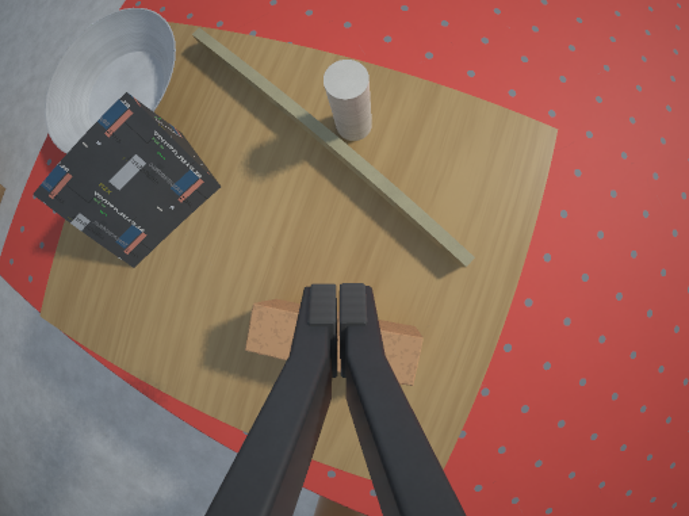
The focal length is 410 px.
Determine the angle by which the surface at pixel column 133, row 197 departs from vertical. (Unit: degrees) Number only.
36
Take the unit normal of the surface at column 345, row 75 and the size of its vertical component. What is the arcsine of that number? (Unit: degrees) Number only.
90
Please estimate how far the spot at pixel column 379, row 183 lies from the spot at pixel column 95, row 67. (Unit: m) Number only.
0.30
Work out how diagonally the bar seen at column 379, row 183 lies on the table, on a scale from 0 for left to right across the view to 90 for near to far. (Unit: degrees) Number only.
43
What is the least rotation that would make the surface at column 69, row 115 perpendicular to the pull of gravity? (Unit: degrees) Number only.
51
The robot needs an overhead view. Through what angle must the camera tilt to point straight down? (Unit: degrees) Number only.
6
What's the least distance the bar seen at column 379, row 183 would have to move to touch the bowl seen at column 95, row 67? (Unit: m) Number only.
0.02
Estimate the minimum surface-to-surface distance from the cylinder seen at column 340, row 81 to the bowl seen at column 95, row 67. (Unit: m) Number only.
0.13
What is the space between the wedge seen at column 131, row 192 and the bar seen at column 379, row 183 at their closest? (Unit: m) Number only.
0.07
